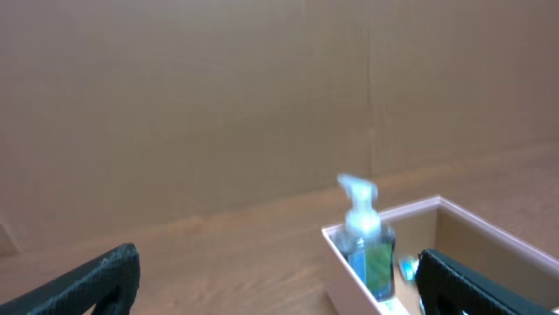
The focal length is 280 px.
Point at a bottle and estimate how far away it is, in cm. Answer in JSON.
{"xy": [363, 241], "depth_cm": 33.1}
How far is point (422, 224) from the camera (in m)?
0.405
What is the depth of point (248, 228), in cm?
57.3
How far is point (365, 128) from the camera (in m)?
0.676
